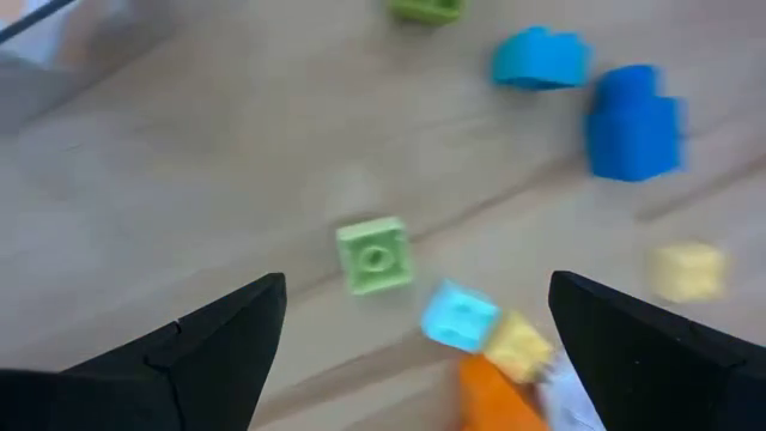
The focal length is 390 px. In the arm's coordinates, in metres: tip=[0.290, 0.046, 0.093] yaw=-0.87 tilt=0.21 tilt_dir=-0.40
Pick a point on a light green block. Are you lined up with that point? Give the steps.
Light green block: pixel (374, 254)
Going straight down, the gripper lands at: (368, 205)
Error right in the picture ≈ 0.000 m
Error up in the picture ≈ -0.021 m
Picture right, in the arm's axes = (cos(yaw), sin(yaw)) = (cos(-0.87), sin(-0.87)) = (0.645, -0.764)
Picture up, in the arm's axes = (-sin(yaw), cos(yaw)) = (0.764, 0.645)
Move = error right × picture right + error up × picture up = 0.000 × (0.645, -0.764) + (-0.021) × (0.764, 0.645) = (-0.016, -0.014) m
Goal = tip + move = (0.290, 0.046) + (-0.016, -0.014) = (0.274, 0.032) m
Length of the move = √((-0.016)² + (-0.014)²) = 0.021 m
Lined up (within 0.02 m)? 0.021 ≥ 0.02, so no
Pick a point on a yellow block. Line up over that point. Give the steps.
Yellow block: pixel (518, 345)
Going straight down, the gripper lands at: (368, 205)
Error right in the picture ≈ 0.087 m
Error up in the picture ≈ -0.086 m
Picture right, in the arm's axes = (cos(yaw), sin(yaw)) = (cos(-0.87), sin(-0.87)) = (0.645, -0.764)
Picture up, in the arm's axes = (-sin(yaw), cos(yaw)) = (0.764, 0.645)
Move = error right × picture right + error up × picture up = 0.087 × (0.645, -0.764) + (-0.086) × (0.764, 0.645) = (-0.010, -0.122) m
Goal = tip + move = (0.290, 0.046) + (-0.010, -0.122) = (0.280, -0.076) m
Length of the move = √((-0.010)² + (-0.122)²) = 0.122 m
Already lined up (within 0.02 m)? 0.122 ≥ 0.02, so no
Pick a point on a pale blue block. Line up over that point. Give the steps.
Pale blue block: pixel (457, 316)
Going straight down, the gripper lands at: (368, 205)
Error right in the picture ≈ 0.047 m
Error up in the picture ≈ -0.062 m
Picture right, in the arm's axes = (cos(yaw), sin(yaw)) = (cos(-0.87), sin(-0.87)) = (0.645, -0.764)
Picture up, in the arm's axes = (-sin(yaw), cos(yaw)) = (0.764, 0.645)
Move = error right × picture right + error up × picture up = 0.047 × (0.645, -0.764) + (-0.062) × (0.764, 0.645) = (-0.017, -0.076) m
Goal = tip + move = (0.290, 0.046) + (-0.017, -0.076) = (0.273, -0.030) m
Length of the move = √((-0.017)² + (-0.076)²) = 0.078 m
Already lined up (within 0.02 m)? 0.078 ≥ 0.02, so no
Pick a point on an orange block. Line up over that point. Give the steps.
Orange block: pixel (500, 398)
Going straight down, the gripper lands at: (368, 205)
Error right in the picture ≈ 0.073 m
Error up in the picture ≈ -0.111 m
Picture right, in the arm's axes = (cos(yaw), sin(yaw)) = (cos(-0.87), sin(-0.87)) = (0.645, -0.764)
Picture up, in the arm's axes = (-sin(yaw), cos(yaw)) = (0.764, 0.645)
Move = error right × picture right + error up × picture up = 0.073 × (0.645, -0.764) + (-0.111) × (0.764, 0.645) = (-0.038, -0.127) m
Goal = tip + move = (0.290, 0.046) + (-0.038, -0.127) = (0.252, -0.081) m
Length of the move = √((-0.038)² + (-0.127)²) = 0.133 m
Already lined up (within 0.02 m)? 0.133 ≥ 0.02, so no
